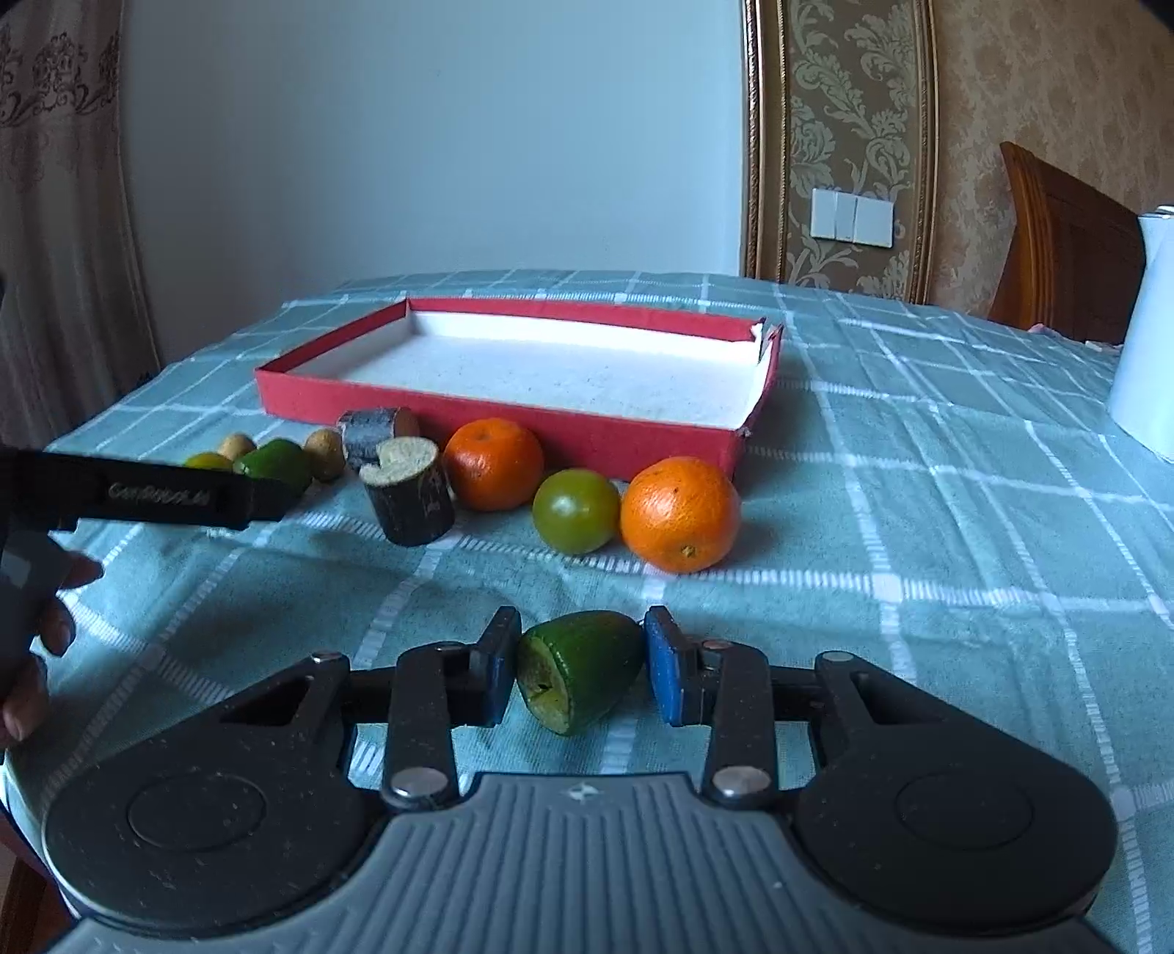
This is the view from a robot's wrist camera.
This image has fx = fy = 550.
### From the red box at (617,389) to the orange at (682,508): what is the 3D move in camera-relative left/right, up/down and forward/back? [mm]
Right by 11 mm, down by 71 mm and back by 168 mm

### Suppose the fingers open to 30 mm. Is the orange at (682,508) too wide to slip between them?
Yep

